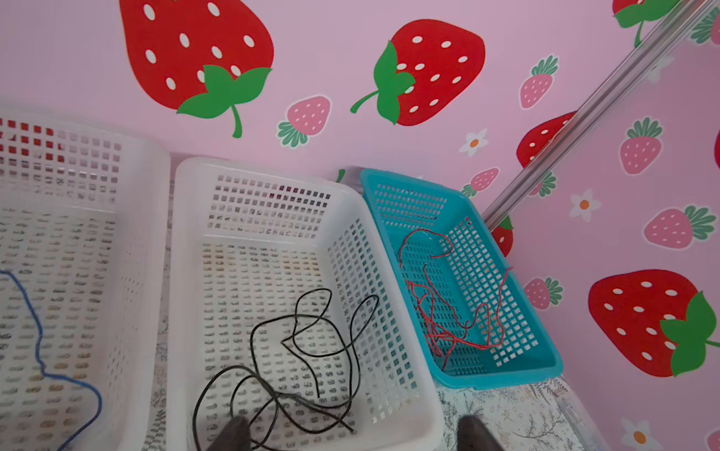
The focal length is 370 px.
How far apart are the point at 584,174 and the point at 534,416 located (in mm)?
454

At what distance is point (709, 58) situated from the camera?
0.61m

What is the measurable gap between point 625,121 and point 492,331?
1.496 ft

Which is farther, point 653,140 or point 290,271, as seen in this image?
point 653,140

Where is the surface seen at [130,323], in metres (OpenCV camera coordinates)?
(-0.206, 0.082, 0.331)

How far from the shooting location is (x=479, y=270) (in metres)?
0.68

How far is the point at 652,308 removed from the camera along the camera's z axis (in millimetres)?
649

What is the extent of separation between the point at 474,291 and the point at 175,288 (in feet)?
1.68

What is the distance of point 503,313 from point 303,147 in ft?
1.39

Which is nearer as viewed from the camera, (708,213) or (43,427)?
(43,427)

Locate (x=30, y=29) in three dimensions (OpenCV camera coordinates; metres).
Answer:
(-0.344, -0.192, 0.383)

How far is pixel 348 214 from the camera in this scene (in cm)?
56.6

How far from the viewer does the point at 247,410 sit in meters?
0.40

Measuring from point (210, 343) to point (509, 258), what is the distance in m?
0.71

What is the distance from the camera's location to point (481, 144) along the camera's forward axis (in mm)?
741

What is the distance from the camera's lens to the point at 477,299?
669 mm

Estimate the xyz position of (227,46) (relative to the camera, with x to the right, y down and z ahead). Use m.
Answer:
(-0.166, -0.208, 0.458)

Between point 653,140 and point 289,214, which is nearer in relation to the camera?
point 289,214

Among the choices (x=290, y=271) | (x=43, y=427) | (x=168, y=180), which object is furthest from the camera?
(x=290, y=271)

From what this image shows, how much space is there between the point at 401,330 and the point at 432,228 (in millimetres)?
349

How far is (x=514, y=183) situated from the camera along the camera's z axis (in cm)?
86.6

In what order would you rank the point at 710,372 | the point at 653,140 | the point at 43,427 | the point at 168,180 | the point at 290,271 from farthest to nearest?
the point at 653,140
the point at 710,372
the point at 290,271
the point at 168,180
the point at 43,427

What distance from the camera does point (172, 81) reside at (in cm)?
46.6
